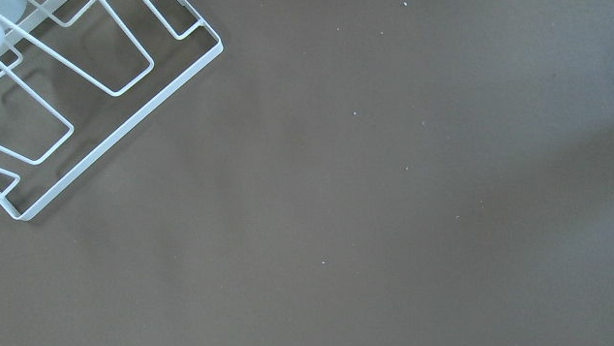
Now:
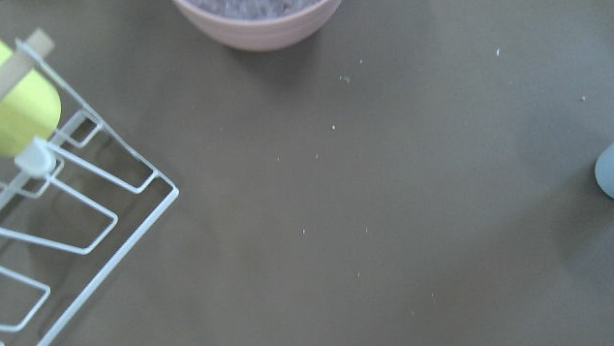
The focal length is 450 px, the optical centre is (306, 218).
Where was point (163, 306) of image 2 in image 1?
[192, 167]
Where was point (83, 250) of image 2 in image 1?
[113, 92]
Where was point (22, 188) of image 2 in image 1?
[54, 14]
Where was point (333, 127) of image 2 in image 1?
[405, 3]
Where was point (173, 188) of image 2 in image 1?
[218, 42]
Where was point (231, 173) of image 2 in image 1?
[284, 35]
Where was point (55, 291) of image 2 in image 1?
[79, 132]
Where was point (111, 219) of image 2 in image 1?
[148, 63]
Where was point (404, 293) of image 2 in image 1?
[449, 196]
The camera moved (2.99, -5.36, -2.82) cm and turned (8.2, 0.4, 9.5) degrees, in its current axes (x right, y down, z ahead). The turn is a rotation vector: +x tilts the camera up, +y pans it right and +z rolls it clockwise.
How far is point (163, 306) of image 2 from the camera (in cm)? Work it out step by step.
In image 1: (192, 167)
Lens distortion: small
Corrected for the turn = (192, 167) rotated by (-8.2, -0.4, -9.5) degrees = (187, 251)
Parallax in y = 251 - 306 = -55 px
Pixels from centre = 251 - 218 = 33 px
Depth = (focal length × move down - pixels from centre × move ahead) / parallax = (450 × (-5.36) - 33 × (-2.82)) / (-55) = (-2412 - (-93.06)) / (-55) = -2318.94 / (-55) = 42.2 cm
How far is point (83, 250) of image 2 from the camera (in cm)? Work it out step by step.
In image 1: (113, 92)
Lens distortion: small
Corrected for the turn = (113, 92) rotated by (-8.2, -0.4, -9.5) degrees = (101, 191)
Parallax in y = 191 - 250 = -59 px
Pixels from centre = 191 - 218 = -27 px
Depth = (focal length × move down - pixels from centre × move ahead) / parallax = (450 × (-5.36) - (-27) × (-2.82)) / (-59) = (-2412 - 76.14) / (-59) = -2488.14 / (-59) = 42.2 cm
